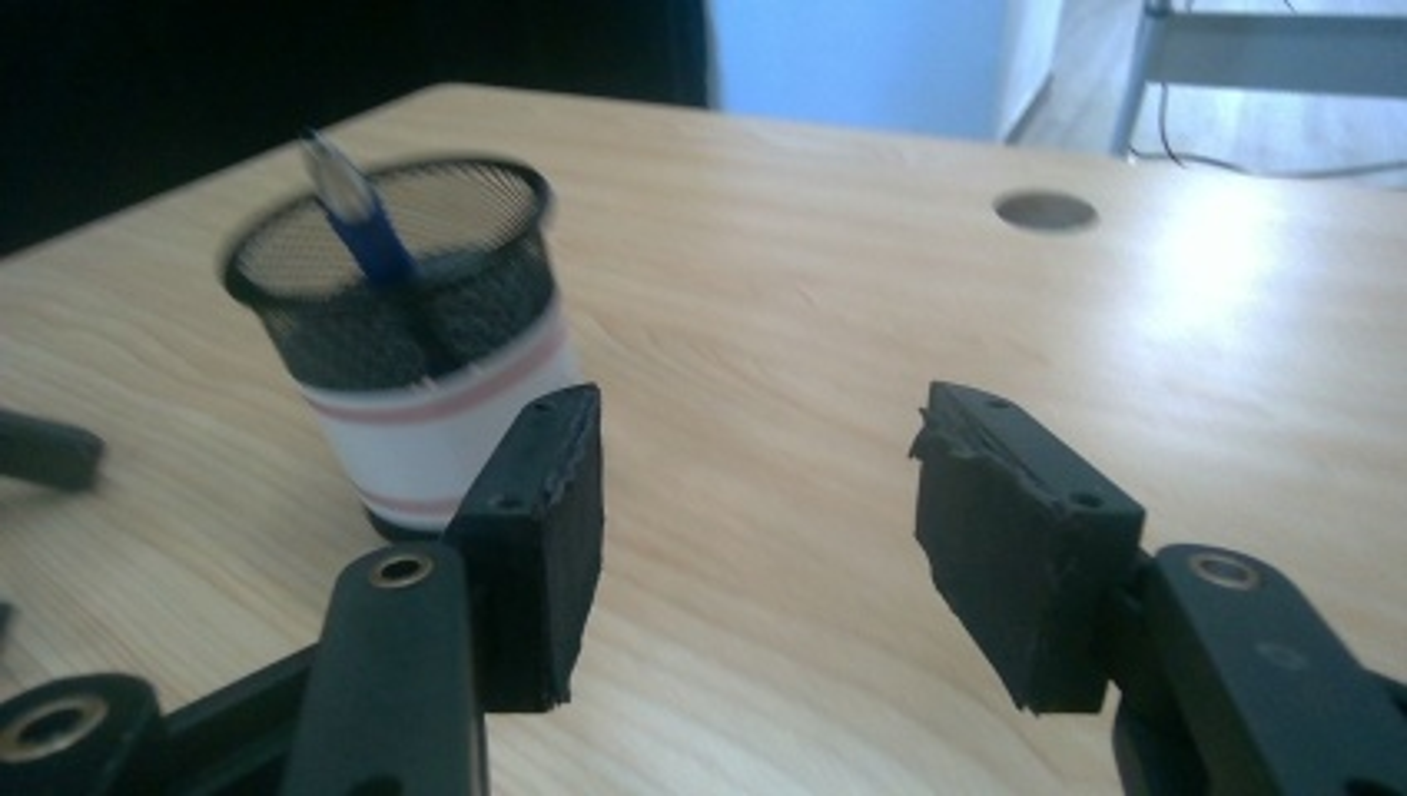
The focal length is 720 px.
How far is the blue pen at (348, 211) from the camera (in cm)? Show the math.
True span ≈ 1.3 cm
Opposite edges: (330, 223), (375, 196)
Span in the image = √((375 - 330)² + (223 - 196)²) = 52 px
Distance = focal length × true span / span in the image = 720 × 1.3 / 52 = 18.0 cm
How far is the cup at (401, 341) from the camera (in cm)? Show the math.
True span ≈ 7.7 cm
Opposite edges: (308, 400), (547, 251)
Span in the image = √((547 - 308)² + (400 - 251)²) = 282 px
Distance = focal length × true span / span in the image = 720 × 7.7 / 282 = 19.7 cm
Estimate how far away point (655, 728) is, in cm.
18.3
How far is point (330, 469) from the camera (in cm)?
27.1
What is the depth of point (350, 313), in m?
0.173
